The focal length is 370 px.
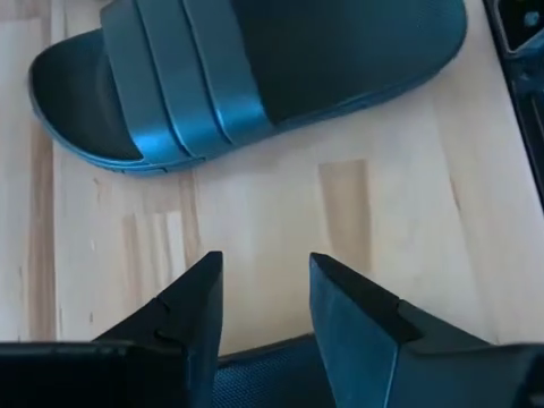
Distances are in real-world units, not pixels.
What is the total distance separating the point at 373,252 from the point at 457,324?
66 millimetres

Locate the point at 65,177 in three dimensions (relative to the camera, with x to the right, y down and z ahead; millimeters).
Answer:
(-147, -19, 248)

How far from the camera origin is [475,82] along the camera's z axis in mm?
272

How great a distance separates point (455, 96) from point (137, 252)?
24.5cm

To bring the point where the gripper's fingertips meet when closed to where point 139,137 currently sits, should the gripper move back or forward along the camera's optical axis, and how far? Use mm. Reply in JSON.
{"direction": "forward", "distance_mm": 93}

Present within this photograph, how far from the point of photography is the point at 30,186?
0.807 feet

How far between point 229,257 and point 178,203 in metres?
0.05

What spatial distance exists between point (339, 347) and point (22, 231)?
24.6cm

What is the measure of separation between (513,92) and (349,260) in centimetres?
16.7

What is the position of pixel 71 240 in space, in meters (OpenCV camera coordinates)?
(-0.137, 0.025, 0.239)

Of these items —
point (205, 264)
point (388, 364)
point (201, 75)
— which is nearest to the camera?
point (388, 364)

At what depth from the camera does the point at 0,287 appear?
0.758 ft

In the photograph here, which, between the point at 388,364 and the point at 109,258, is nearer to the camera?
the point at 388,364

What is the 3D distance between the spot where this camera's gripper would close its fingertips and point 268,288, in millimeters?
132

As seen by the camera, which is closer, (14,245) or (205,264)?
(205,264)

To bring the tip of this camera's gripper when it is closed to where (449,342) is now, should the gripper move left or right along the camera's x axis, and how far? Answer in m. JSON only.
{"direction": "right", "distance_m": 0.029}

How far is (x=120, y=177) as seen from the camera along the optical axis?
0.25 m

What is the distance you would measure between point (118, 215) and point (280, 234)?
11.2cm

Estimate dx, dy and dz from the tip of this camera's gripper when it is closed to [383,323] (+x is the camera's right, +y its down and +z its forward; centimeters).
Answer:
(2.0, 0.1, -4.3)

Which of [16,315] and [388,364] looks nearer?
[388,364]

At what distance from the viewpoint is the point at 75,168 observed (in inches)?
9.84

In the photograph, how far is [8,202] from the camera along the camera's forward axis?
0.24 m

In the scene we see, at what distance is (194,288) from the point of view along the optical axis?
0.08 m

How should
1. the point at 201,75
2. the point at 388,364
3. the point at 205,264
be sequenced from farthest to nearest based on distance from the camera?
the point at 201,75
the point at 205,264
the point at 388,364

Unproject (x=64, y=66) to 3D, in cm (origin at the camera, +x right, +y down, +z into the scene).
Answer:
(-13.8, -9.2, 23.2)

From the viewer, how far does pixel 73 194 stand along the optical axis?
246 millimetres

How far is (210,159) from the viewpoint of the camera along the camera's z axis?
0.832ft
